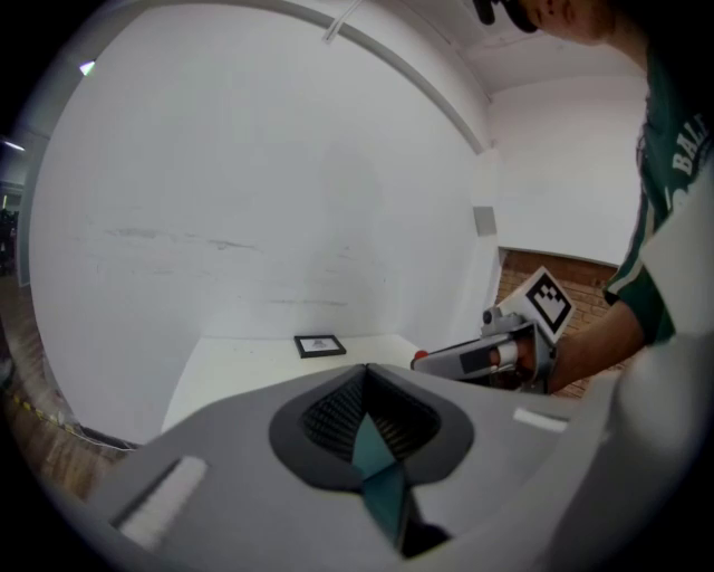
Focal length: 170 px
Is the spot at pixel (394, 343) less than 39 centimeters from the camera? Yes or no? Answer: no
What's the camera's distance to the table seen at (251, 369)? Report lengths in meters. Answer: 0.354 meters
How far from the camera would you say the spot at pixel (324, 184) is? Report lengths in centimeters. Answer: 48.6 centimeters
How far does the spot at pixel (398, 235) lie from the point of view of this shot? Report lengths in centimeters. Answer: 67.9 centimeters
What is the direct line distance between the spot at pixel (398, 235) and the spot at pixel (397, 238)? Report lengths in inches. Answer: 0.6 inches
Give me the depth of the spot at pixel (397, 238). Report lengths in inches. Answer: 26.8 inches
